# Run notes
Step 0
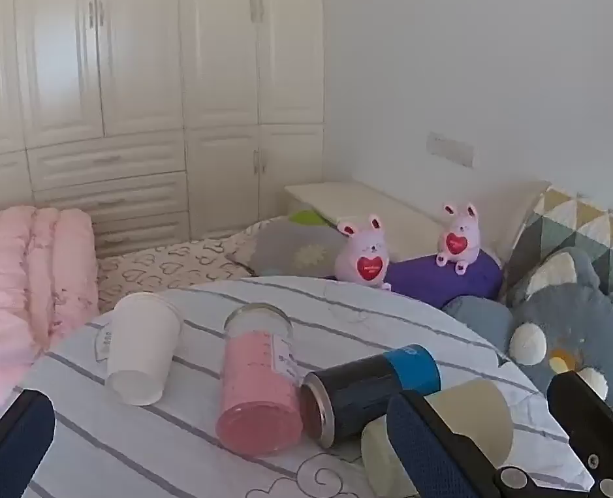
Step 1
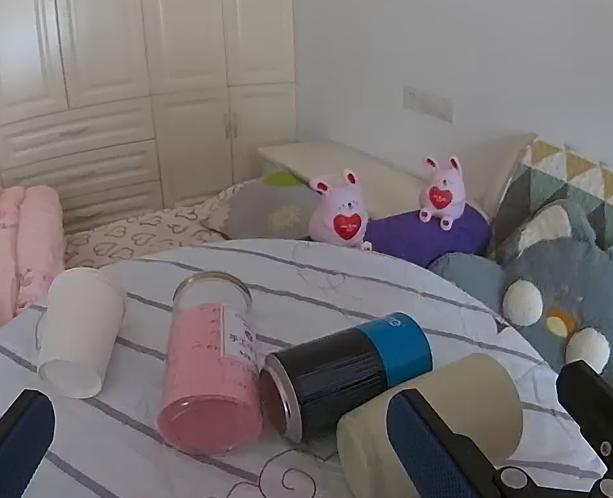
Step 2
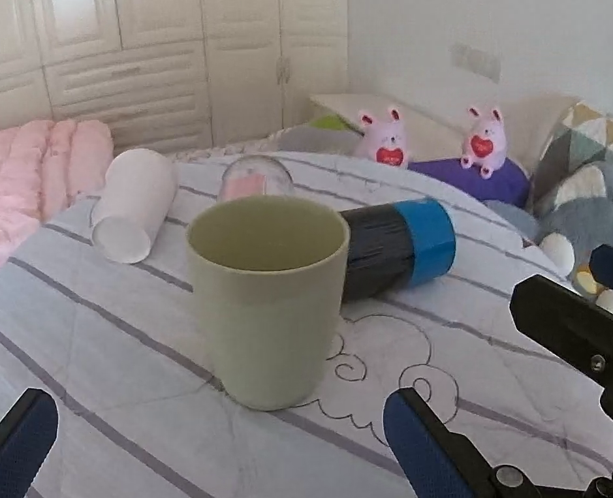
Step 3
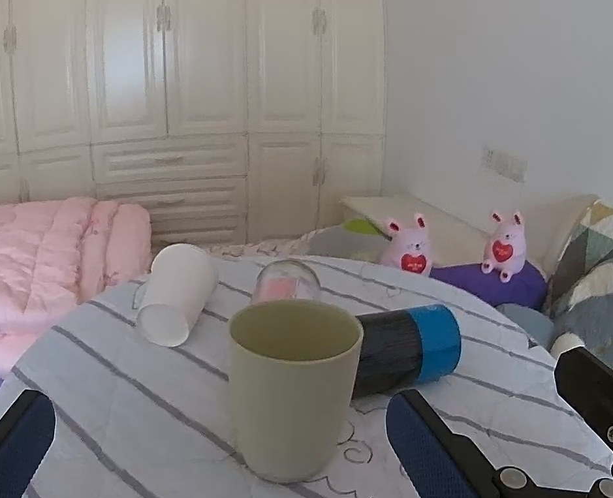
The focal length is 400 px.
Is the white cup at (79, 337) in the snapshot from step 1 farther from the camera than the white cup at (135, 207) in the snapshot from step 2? no
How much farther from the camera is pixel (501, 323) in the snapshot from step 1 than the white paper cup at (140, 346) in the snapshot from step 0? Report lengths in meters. 0.06m
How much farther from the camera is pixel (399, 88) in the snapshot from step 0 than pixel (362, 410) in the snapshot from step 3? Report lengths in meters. 1.35m
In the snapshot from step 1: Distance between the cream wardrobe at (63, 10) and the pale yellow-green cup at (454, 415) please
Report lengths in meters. 1.99m
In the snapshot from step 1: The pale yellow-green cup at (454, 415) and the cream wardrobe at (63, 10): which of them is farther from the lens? the cream wardrobe
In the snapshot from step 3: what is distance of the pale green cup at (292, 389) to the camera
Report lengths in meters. 0.20m
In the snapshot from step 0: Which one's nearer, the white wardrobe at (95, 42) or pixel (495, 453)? pixel (495, 453)
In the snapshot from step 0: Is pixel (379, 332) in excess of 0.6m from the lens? no
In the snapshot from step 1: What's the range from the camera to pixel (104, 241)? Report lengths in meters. 1.34m
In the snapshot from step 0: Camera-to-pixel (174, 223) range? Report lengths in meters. 2.04m
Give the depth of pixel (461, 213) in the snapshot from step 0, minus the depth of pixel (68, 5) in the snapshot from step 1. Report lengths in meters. -0.37m
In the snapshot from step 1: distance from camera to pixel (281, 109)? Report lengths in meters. 2.14m
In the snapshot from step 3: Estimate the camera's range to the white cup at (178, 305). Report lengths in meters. 0.34m
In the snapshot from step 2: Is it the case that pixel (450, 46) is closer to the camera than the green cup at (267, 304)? no
